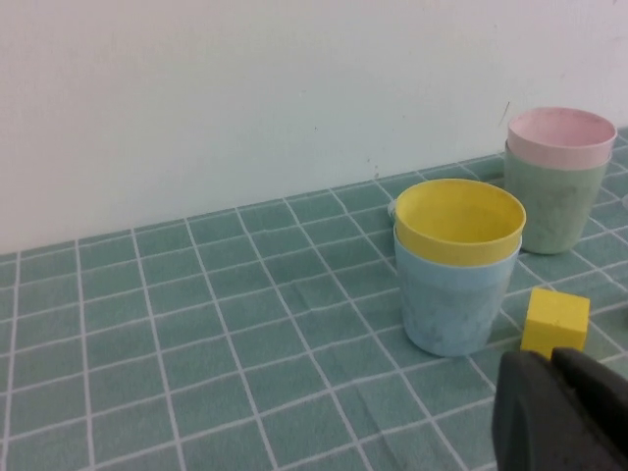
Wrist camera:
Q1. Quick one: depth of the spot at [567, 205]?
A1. It's 477 mm away.

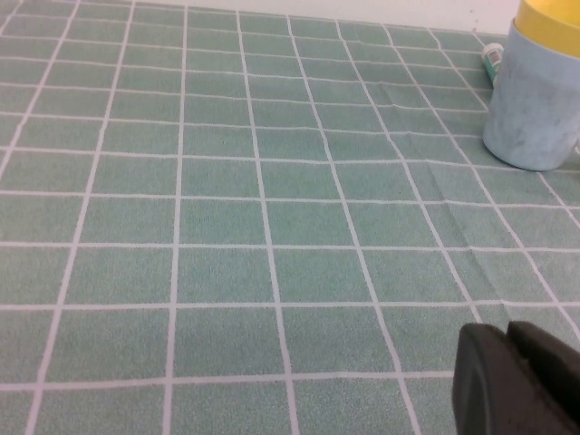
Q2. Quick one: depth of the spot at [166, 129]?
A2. It's 373 mm away.

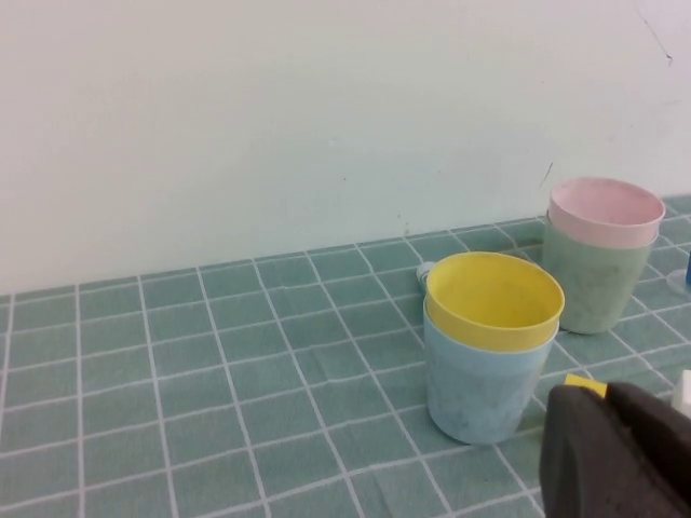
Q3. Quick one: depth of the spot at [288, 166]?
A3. It's 576 mm away.

